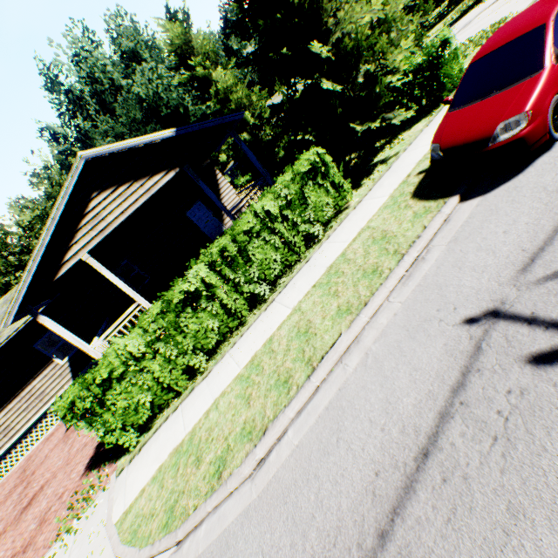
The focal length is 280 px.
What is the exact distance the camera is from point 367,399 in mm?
3713

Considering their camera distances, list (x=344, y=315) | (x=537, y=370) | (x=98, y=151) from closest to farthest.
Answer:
(x=537, y=370)
(x=344, y=315)
(x=98, y=151)

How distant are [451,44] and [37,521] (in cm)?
1933

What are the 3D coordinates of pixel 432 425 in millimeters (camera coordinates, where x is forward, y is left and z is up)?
(2977, -1642, -1567)

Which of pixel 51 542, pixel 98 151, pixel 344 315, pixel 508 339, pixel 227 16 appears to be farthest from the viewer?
pixel 227 16

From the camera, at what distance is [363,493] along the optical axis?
296 centimetres

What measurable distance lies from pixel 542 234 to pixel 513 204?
0.96 meters

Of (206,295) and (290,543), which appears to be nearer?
(290,543)

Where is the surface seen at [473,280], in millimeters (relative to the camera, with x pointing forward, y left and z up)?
(3926, -2742, -18)

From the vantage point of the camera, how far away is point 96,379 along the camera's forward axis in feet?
21.6

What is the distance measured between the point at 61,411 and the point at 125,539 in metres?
3.06

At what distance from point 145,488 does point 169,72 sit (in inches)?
2048

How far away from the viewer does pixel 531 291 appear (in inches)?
129

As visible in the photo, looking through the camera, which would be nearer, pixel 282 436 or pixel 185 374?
pixel 282 436

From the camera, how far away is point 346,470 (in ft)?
10.6

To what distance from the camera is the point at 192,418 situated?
6.06m

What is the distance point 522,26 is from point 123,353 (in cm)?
1060

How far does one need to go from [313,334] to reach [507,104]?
515 centimetres

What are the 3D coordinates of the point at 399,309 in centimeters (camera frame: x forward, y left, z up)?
(447, -194, -48)

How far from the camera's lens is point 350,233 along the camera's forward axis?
732cm

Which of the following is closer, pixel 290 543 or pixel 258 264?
pixel 290 543

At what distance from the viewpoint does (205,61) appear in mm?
17016

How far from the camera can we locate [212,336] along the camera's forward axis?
738cm
